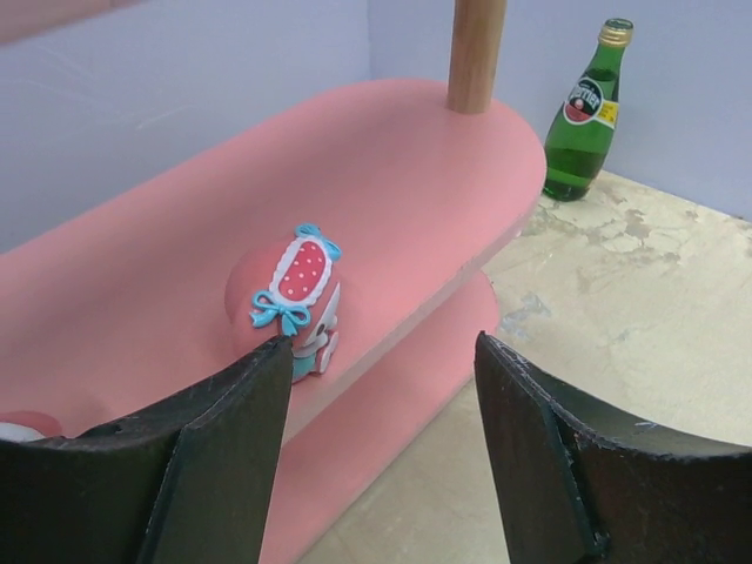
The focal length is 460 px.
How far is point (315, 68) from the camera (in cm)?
60.9
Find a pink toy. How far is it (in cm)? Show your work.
Pixel: (283, 287)
Endpoints: (224, 300), (337, 303)
Size in pixels = sqrt((337 - 224)^2 + (303 - 300)^2) = 113 px
Real size ≈ 4.3 cm
Distance = focal length * real size / size in pixels = 460 * 4.3 / 113 = 17.5 cm
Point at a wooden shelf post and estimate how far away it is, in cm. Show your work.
Pixel: (478, 18)
Endpoints: (452, 54), (497, 58)
Size in pixels = sqrt((497 - 452)^2 + (58 - 54)^2) = 45 px
Real size ≈ 2.8 cm
Distance = focal length * real size / size in pixels = 460 * 2.8 / 45 = 28.6 cm
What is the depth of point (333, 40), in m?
0.612
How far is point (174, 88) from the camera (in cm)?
46.6
